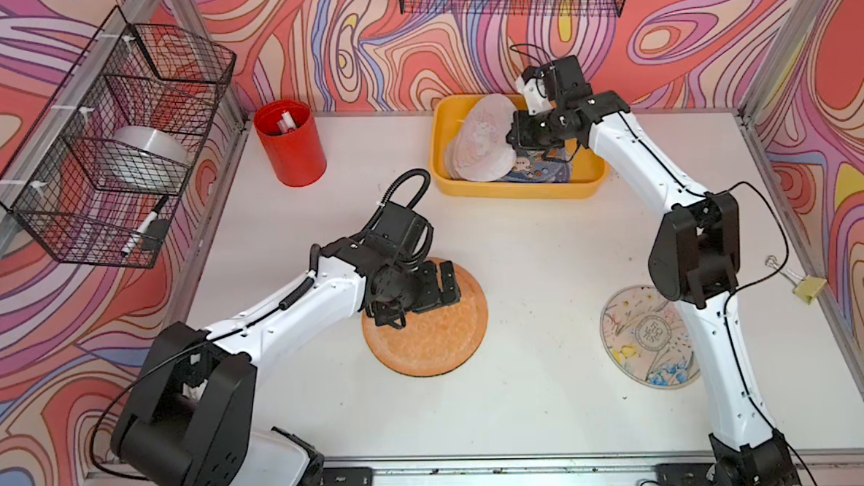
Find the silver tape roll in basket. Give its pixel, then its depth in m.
(151, 160), 0.713 m
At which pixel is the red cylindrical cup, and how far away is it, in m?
(290, 137), 1.011 m
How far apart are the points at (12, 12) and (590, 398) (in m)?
0.950
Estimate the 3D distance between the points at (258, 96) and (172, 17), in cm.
25.5
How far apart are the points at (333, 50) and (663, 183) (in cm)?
76.2
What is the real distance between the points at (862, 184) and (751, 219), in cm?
42.8
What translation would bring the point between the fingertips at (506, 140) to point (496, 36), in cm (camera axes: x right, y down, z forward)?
-1.4, -22.4, 11.1
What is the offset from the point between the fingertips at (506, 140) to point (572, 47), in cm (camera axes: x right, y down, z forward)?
14.9, -20.6, 13.1
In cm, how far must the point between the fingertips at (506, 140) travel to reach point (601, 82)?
33.2
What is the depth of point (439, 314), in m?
0.920
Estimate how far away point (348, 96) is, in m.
1.224
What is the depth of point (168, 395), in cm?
46.6
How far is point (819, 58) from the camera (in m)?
1.035
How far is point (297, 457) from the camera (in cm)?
62.5
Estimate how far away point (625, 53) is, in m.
1.153
